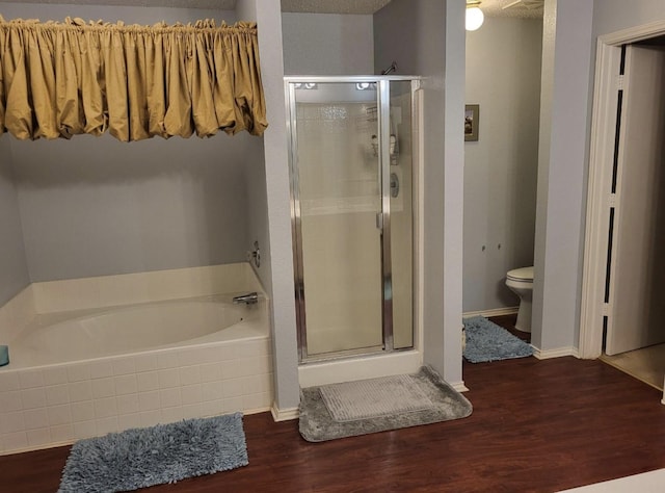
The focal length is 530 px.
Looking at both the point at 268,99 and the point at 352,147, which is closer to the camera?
the point at 268,99

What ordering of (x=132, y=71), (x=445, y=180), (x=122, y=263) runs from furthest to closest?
(x=122, y=263) → (x=445, y=180) → (x=132, y=71)

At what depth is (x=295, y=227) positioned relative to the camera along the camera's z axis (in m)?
3.13

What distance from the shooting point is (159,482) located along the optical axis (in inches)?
92.7

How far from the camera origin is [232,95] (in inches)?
99.3

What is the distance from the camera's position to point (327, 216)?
11.0 ft

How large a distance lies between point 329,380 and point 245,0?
2.21m

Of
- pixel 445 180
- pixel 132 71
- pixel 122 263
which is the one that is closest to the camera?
pixel 132 71

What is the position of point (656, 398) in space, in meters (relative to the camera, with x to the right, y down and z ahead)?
(1.79, 0.84, 2.96)

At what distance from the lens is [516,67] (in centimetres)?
416

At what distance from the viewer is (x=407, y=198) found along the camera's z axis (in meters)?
3.27

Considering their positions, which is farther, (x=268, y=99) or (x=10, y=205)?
(x=10, y=205)

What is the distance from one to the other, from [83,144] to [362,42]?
202cm

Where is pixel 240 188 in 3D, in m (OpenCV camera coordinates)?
(-0.65, -0.40, 3.75)

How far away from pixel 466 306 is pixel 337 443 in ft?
6.89

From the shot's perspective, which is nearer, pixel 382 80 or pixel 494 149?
pixel 382 80

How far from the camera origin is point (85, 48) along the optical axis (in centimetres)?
237

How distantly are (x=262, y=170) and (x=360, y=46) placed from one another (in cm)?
155

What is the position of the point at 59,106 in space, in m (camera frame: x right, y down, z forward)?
(-1.20, -0.62, 2.35)

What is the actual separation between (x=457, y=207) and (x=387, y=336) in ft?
3.10

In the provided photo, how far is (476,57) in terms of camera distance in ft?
13.3

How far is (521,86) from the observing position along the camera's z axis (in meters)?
4.20

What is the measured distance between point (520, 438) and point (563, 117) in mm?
1944
